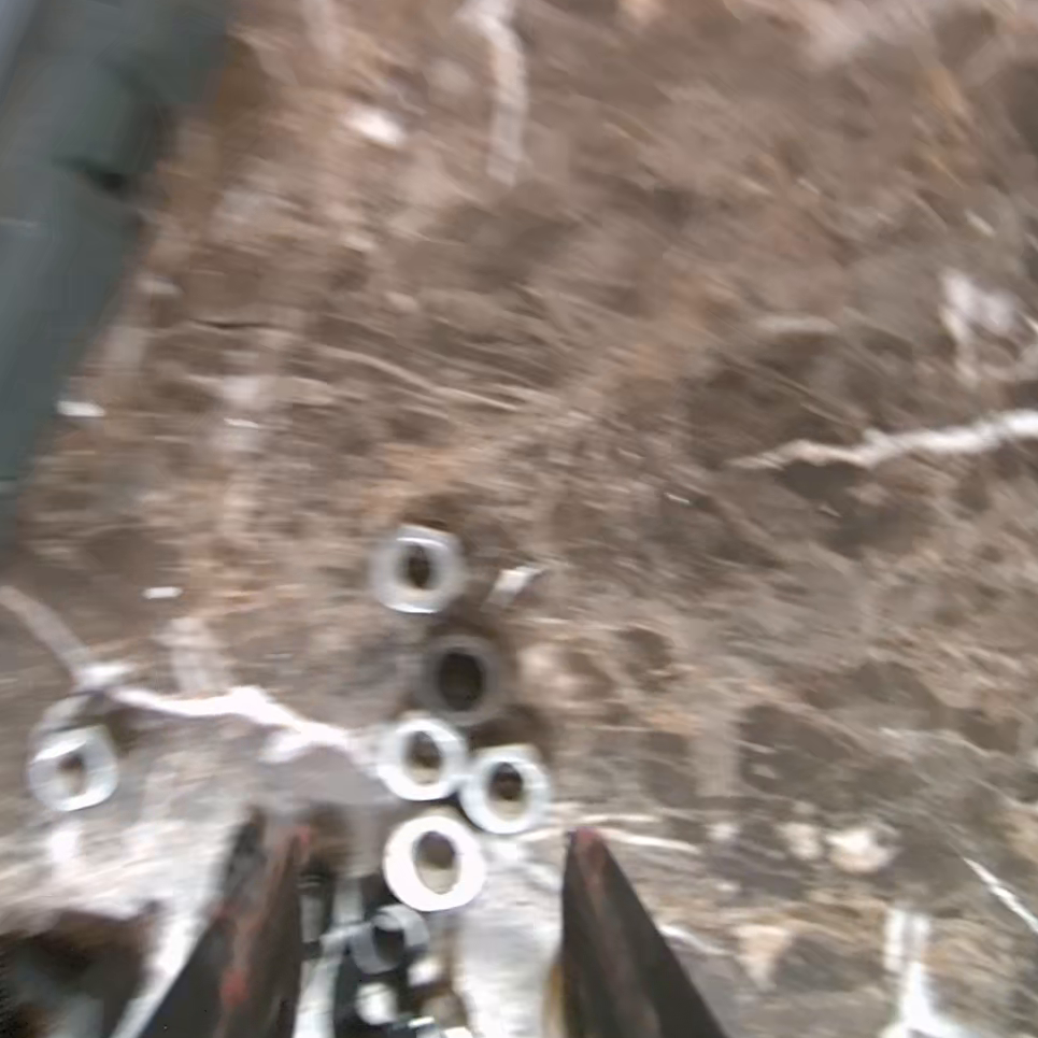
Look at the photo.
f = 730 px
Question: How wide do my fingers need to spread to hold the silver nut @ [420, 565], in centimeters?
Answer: 2.6 cm.

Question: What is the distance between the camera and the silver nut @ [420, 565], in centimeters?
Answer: 20.2 cm.

